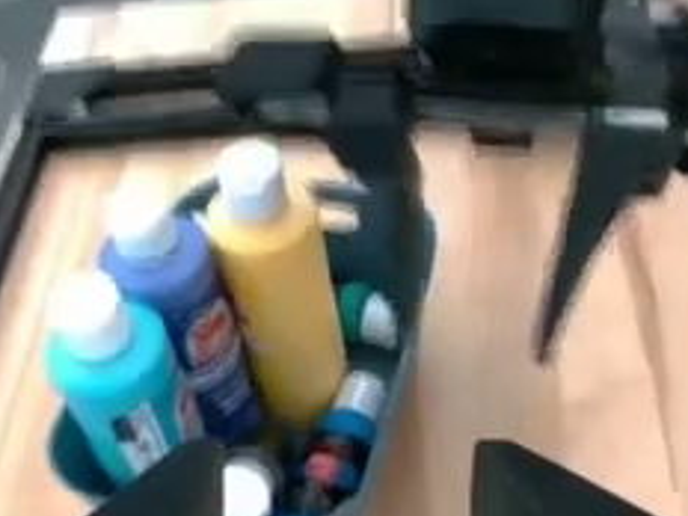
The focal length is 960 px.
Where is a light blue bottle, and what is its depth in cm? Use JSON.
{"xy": [117, 378], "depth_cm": 37.7}
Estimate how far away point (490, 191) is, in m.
0.60
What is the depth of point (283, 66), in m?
0.32
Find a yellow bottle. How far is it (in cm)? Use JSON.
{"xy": [262, 215], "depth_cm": 40.9}
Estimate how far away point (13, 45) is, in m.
2.45
